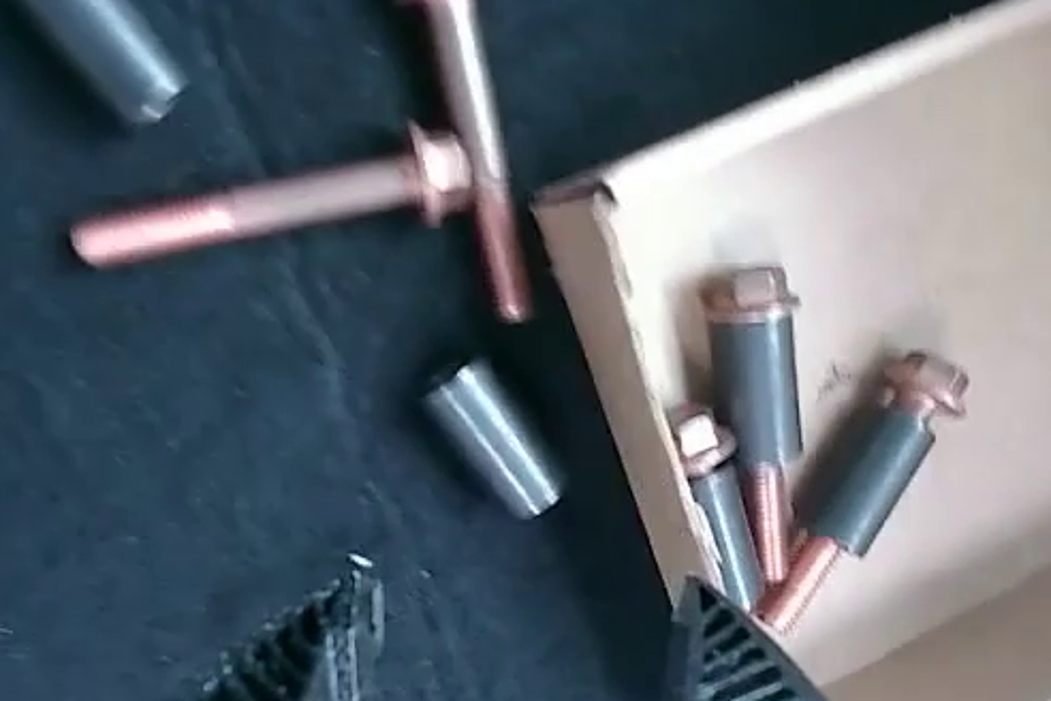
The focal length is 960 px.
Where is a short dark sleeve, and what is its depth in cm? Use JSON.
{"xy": [494, 437], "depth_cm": 20.5}
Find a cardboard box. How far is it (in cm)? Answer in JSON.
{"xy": [612, 364], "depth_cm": 20.6}
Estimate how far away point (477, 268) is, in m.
0.213
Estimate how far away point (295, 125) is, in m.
0.197
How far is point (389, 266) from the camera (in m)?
0.208
